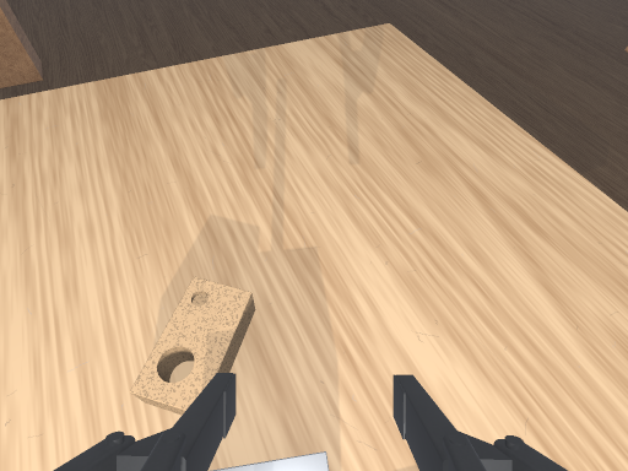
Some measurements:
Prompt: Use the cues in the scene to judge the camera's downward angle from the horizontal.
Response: Approx. 54°.

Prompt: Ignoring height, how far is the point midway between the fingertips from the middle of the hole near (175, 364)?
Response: Approx. 82 millimeters.

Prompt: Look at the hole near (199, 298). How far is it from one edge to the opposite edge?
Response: Approx. 11 millimeters.

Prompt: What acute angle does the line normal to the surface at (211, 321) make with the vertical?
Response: Approx. 0°.

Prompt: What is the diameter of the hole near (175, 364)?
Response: Approx. 21 millimeters.

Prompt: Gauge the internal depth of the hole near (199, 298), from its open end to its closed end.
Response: Approx. 4 millimeters.

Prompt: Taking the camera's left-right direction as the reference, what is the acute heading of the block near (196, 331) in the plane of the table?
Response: Approx. 74°.

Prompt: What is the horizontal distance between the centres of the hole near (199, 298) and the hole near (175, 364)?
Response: Approx. 42 millimeters.

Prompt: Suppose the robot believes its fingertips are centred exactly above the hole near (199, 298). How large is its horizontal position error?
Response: Approx. 100 millimeters.

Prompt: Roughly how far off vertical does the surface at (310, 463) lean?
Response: Approx. 90°.

